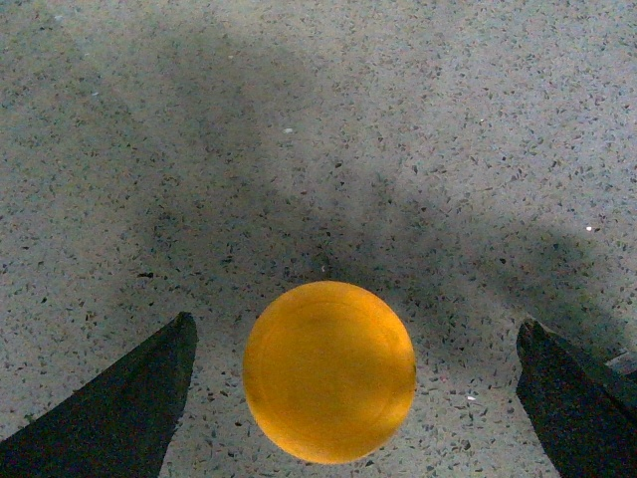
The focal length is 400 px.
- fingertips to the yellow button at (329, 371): 2 centimeters
